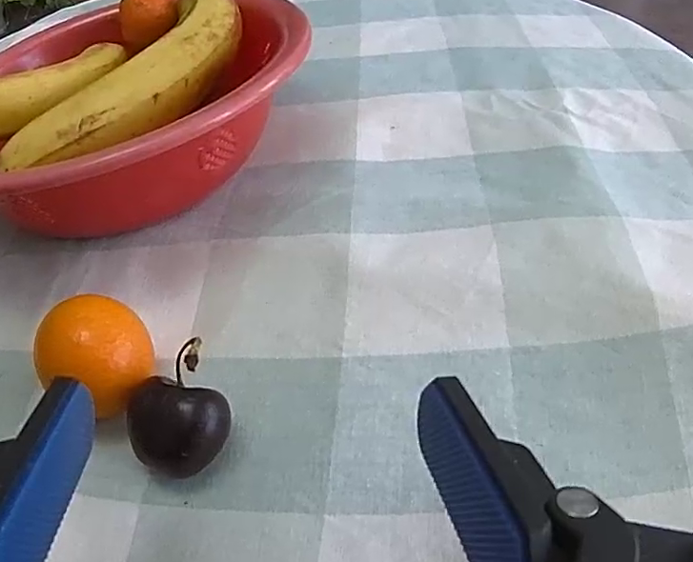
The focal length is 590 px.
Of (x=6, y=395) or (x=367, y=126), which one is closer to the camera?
(x=6, y=395)

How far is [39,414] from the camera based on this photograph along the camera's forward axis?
0.315ft

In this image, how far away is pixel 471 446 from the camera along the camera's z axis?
96mm

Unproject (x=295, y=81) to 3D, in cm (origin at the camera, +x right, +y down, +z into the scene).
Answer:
(-2.7, -11.2, 31.4)

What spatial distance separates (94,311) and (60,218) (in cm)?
6.3

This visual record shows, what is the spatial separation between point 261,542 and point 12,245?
18.5cm

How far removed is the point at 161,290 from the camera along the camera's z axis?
212 mm

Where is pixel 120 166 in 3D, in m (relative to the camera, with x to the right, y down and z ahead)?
(-0.073, -0.037, 0.177)

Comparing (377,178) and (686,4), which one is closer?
(377,178)

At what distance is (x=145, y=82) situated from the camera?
0.707ft

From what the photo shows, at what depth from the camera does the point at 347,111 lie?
0.941 ft

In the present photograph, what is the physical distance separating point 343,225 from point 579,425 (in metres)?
0.116

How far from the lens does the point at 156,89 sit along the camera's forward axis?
0.714 feet

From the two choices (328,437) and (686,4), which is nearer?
(328,437)

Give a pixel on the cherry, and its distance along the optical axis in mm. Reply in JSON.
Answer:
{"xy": [179, 425], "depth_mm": 150}

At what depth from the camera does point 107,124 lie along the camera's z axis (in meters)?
0.204

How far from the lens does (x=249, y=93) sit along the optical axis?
19.4 centimetres

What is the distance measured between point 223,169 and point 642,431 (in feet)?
0.596
